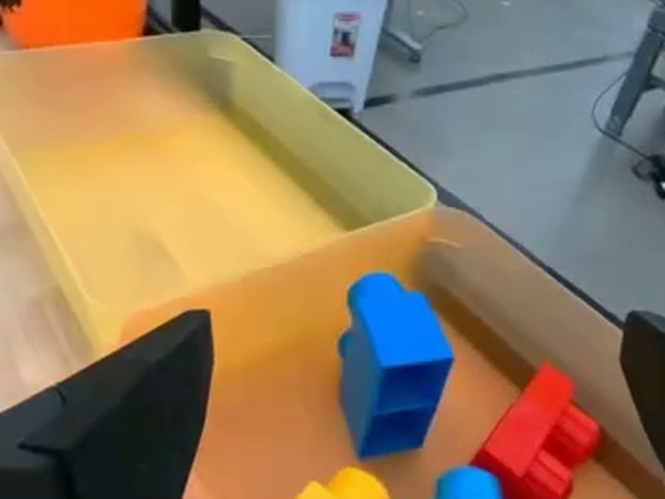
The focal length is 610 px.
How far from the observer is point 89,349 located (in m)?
0.306

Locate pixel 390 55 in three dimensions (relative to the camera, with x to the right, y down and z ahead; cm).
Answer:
(28.7, -94.4, 292.1)

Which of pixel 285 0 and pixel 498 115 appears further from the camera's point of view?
pixel 498 115

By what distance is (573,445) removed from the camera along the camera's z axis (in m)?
0.265

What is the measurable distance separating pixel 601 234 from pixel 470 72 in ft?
4.069

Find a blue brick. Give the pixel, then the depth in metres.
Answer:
[390,360], 0.240 metres

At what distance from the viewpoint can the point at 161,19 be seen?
591mm

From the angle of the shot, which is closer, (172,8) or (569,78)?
(172,8)

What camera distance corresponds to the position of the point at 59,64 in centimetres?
41.0

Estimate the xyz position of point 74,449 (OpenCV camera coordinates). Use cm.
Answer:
(-2.7, 2.1, 6.5)

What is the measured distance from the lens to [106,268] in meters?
0.350

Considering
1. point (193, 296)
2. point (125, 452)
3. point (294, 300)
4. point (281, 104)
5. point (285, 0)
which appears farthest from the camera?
point (285, 0)

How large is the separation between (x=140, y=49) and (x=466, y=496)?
36.6cm

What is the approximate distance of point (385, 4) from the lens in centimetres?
213.1

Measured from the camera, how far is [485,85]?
2769 millimetres

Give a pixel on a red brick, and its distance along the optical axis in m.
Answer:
(541, 437), 0.257 m

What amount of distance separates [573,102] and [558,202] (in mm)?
926

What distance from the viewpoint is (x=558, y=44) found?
3.356 m

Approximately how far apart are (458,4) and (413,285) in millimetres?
3770
